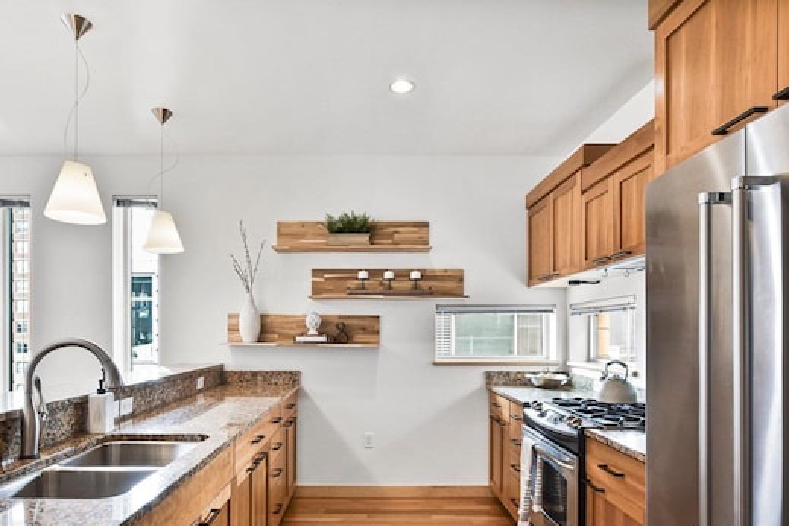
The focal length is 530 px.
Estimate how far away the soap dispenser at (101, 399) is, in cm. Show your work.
Opposite edges: (102, 370), (102, 434)
Physical size: about 26.1 cm
Apparent size = 434 - 370 = 64 px
Distance = focal length * physical size / apparent size = 530 * 26.1 / 64 = 216.1 cm
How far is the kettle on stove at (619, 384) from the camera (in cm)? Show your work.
Opposite edges: (616, 359), (616, 404)
Physical size: about 22.9 cm
Apparent size = 404 - 359 = 45 px
Distance = focal length * physical size / apparent size = 530 * 22.9 / 45 = 269.7 cm
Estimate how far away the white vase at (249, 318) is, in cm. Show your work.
Opposite edges: (249, 293), (249, 344)
Physical size: about 39.1 cm
Apparent size = 344 - 293 = 51 px
Distance = focal length * physical size / apparent size = 530 * 39.1 / 51 = 406.3 cm
